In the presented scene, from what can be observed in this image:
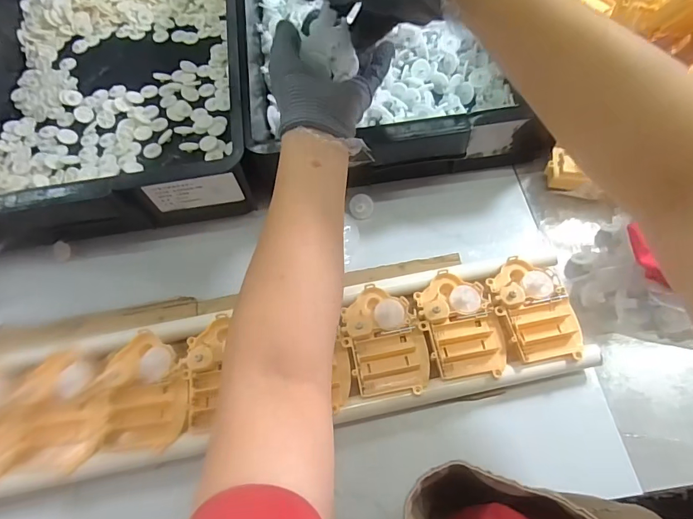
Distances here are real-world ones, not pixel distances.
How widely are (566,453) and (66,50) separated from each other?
2.635 feet

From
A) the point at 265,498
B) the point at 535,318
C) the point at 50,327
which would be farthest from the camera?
the point at 50,327

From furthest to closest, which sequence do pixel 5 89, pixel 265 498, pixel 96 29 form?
pixel 96 29
pixel 5 89
pixel 265 498

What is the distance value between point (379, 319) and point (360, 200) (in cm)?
14.8

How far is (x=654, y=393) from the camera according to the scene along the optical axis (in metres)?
0.39

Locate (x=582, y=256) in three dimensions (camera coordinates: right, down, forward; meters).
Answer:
(0.244, -0.003, 0.432)

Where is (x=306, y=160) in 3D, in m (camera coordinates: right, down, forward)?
(-0.029, -0.074, 0.317)

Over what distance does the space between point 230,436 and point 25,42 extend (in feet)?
2.24

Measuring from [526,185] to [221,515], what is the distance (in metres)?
0.45

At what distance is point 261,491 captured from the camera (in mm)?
203

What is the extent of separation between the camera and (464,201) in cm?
49.3

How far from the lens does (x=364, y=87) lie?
378mm

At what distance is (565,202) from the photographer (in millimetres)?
463

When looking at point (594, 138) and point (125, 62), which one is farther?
point (125, 62)

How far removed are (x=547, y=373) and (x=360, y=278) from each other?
195mm

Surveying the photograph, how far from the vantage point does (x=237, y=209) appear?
48.0 cm

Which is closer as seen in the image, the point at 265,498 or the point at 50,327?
the point at 265,498

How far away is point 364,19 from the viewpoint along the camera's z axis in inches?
14.22

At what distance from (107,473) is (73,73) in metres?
0.54

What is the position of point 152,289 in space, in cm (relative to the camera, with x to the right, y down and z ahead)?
(-25.2, 4.0, 55.3)

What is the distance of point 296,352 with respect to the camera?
0.27m

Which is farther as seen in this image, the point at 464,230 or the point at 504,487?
the point at 464,230

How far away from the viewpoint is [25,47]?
0.61 meters
